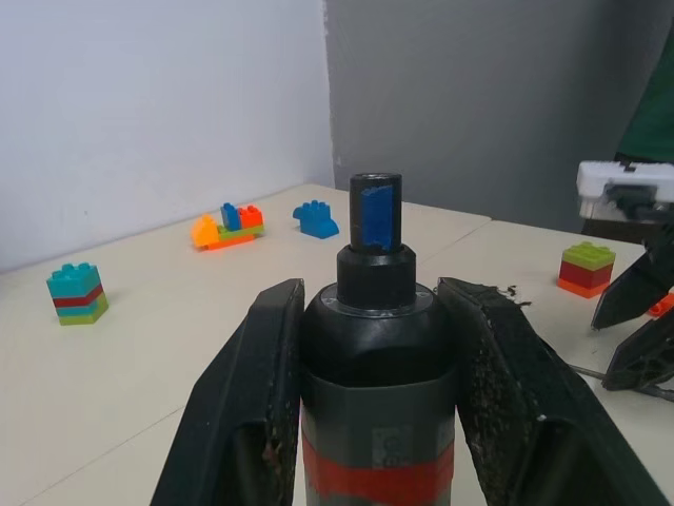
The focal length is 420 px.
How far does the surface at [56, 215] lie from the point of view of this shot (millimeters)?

Its depth is about 603 millimeters.

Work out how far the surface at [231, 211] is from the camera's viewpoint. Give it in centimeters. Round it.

61 centimeters, roughly.

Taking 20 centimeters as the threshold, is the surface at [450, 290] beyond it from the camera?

No

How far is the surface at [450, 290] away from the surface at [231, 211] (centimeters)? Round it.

About 55 centimeters apart.

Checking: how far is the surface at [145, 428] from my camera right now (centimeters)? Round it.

Somewhere near 28 centimeters.

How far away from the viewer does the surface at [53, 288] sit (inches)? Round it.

The camera is 16 inches from the surface at [53, 288].

